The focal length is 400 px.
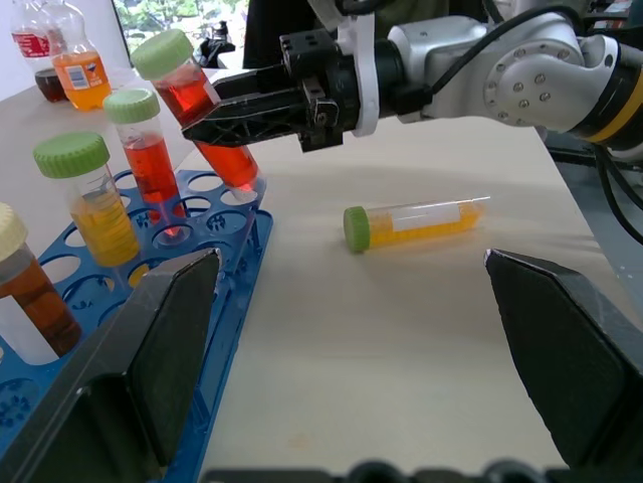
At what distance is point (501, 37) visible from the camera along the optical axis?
8.90 inches

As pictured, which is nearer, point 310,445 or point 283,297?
point 310,445

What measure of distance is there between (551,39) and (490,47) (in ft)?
0.101

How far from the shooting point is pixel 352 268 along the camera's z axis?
30.5 centimetres

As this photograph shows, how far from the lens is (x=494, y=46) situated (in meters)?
0.227

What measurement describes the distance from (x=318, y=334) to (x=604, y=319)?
20.5cm

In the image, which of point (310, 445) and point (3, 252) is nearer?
point (3, 252)

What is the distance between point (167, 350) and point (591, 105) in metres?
0.267

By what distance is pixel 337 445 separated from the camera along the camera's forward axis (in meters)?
0.203

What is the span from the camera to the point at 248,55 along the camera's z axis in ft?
3.026

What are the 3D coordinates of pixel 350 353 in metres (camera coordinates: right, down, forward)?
(0.018, 0.069, 0.245)

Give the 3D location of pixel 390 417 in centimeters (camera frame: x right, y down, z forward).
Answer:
(3.7, 9.4, 21.2)

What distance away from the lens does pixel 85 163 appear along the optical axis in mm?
205

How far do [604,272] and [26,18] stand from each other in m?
0.814

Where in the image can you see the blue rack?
(225,263)

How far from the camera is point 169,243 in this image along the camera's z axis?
256 millimetres

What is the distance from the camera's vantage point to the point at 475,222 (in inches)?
12.92

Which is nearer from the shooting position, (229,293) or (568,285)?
(568,285)
